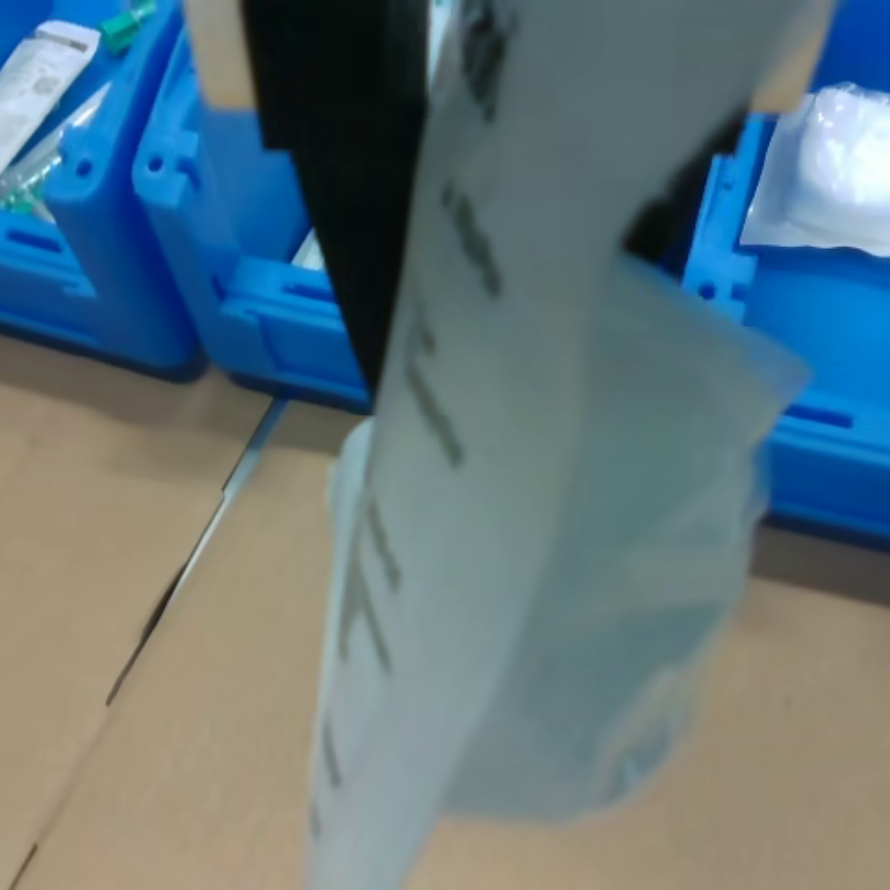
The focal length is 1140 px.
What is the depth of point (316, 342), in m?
0.37
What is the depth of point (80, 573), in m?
0.37
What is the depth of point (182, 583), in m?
0.37
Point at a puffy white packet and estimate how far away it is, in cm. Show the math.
Pixel: (859, 162)
Edge pixels: (844, 247), (867, 89)
Span in pixels = sqrt((867 - 844)**2 + (247 - 89)**2) = 160 px
Actual span ~ 6.2 cm
Depth = focal length * actual span / span in pixels = 1140 * 6.2 / 160 = 44.2 cm
